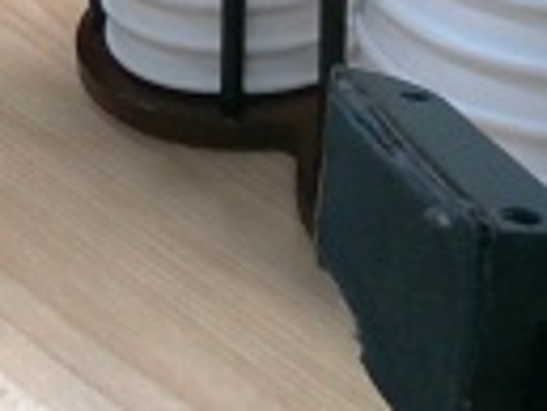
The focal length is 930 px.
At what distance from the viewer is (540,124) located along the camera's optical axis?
19.5cm

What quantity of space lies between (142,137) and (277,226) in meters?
0.055

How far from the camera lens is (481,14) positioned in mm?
186

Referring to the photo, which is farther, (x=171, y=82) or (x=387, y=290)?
(x=171, y=82)

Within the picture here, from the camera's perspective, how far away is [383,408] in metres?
0.214

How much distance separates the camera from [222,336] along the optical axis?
226 millimetres

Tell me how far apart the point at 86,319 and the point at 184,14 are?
9.0 centimetres

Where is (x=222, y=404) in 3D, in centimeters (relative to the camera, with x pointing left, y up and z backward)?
(1.2, -4.3, -21.2)

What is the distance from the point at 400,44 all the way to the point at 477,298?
0.437ft

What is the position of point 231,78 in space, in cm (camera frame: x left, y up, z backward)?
(1.2, 3.6, -26.4)

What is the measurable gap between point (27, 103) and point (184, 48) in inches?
2.50

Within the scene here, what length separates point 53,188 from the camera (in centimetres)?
26.3

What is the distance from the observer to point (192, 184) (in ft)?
0.876

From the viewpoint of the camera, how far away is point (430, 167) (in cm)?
8.8

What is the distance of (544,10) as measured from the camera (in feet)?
0.583

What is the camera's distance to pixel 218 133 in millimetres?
273

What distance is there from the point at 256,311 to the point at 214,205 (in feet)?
0.129

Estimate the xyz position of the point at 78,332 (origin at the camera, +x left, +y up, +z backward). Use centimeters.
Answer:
(4.7, -3.1, -22.5)
